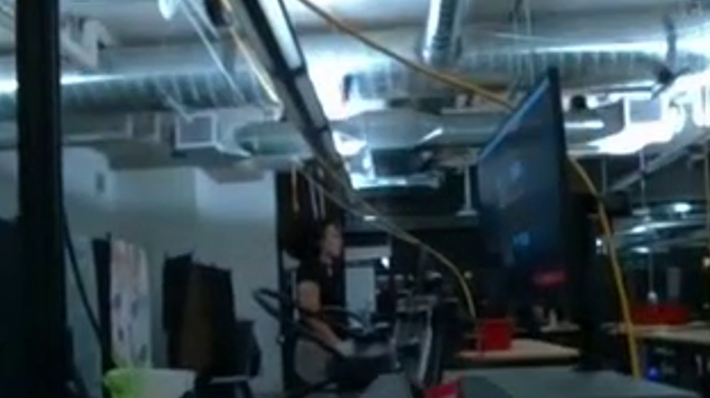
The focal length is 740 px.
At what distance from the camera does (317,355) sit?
0.636m

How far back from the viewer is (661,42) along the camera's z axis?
4.923 meters

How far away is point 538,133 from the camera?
4.173 feet

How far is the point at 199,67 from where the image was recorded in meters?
4.883

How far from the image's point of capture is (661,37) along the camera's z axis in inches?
193.69

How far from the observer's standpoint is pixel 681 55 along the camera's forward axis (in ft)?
16.053

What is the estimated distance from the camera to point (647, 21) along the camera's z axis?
16.280 feet
